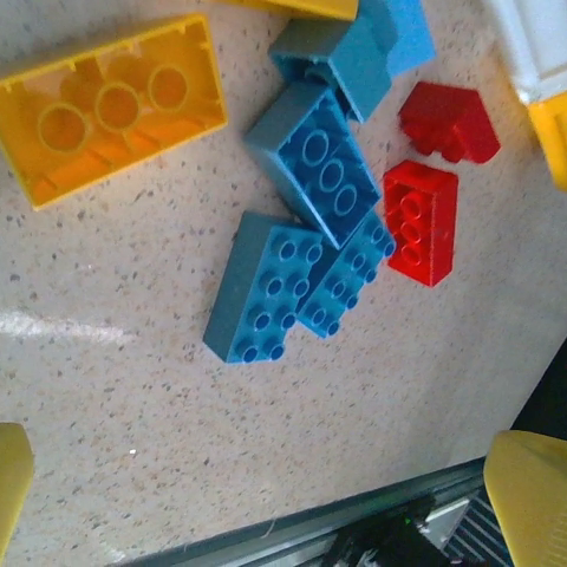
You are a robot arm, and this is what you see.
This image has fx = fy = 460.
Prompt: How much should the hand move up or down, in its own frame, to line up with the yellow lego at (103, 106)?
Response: The gripper should go 2.3 inches up.

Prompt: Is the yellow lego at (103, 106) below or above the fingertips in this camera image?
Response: The yellow lego at (103, 106) appears above the fingertips in the camera image.

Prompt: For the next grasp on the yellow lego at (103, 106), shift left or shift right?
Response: That's left.

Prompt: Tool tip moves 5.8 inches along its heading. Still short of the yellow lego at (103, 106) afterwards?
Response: no

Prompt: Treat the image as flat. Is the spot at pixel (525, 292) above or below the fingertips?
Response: In the image, the spot at pixel (525, 292) is above the fingertips.

